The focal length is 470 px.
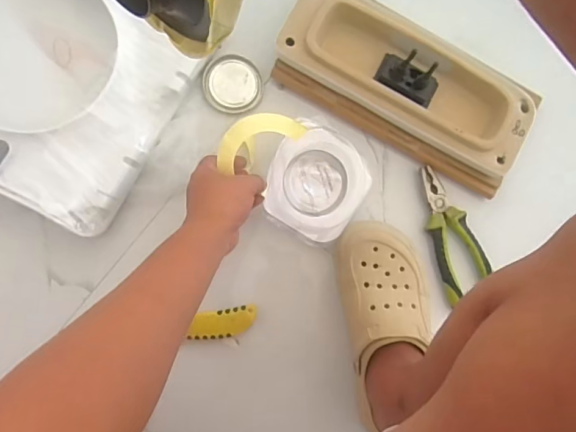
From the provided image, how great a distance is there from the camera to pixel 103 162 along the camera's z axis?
586 millimetres

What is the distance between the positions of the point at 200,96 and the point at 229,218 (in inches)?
9.53

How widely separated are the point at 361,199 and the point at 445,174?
5.22 inches

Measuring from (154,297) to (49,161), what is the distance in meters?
0.316

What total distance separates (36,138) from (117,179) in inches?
3.93

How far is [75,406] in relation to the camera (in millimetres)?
273

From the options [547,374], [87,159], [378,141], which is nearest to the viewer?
[547,374]

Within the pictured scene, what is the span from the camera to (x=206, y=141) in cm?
61.9

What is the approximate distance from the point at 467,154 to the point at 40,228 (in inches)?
21.61

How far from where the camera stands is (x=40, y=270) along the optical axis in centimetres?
61.2

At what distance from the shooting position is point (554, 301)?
20.3 cm

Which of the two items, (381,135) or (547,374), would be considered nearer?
(547,374)

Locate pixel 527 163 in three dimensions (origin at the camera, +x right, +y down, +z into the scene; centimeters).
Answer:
(31.4, -6.8, 59.3)

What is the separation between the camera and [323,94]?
63.0cm

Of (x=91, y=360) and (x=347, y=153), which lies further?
(x=347, y=153)

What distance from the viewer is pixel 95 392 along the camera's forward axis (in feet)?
0.934

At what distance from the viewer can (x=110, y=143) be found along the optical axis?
58.8 centimetres

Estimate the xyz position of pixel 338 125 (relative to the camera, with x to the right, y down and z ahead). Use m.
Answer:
(0.071, -0.123, 0.643)

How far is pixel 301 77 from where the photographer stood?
62.3 centimetres

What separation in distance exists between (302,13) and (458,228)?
1.123 feet

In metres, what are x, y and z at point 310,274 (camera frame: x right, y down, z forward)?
(0.061, 0.146, 1.166)

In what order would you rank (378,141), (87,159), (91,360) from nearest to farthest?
(91,360) → (87,159) → (378,141)
